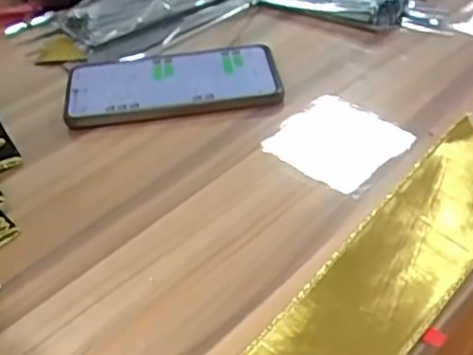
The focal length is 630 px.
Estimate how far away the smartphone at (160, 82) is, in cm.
50.0
